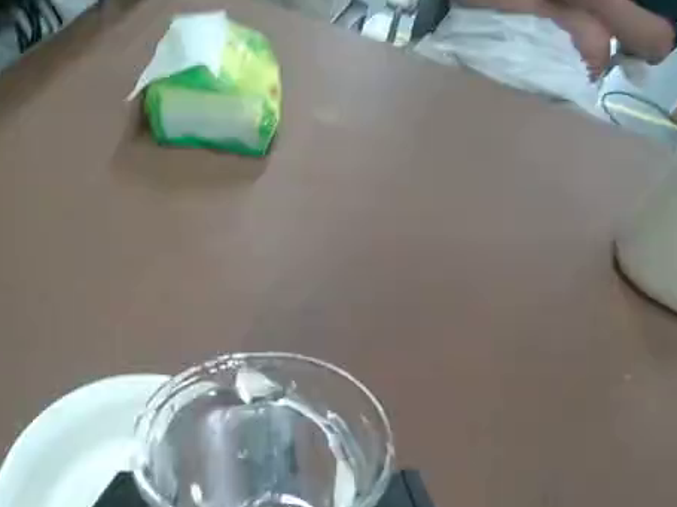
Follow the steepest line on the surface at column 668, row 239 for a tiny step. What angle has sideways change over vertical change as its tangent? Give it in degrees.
6
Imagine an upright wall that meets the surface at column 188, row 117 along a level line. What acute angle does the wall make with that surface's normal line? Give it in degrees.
85
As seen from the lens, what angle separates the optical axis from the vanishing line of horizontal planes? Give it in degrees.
42
